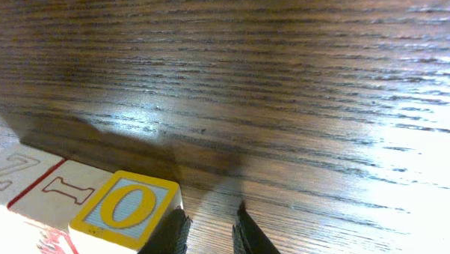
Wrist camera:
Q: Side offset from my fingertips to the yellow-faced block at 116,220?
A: left: 3.0 centimeters
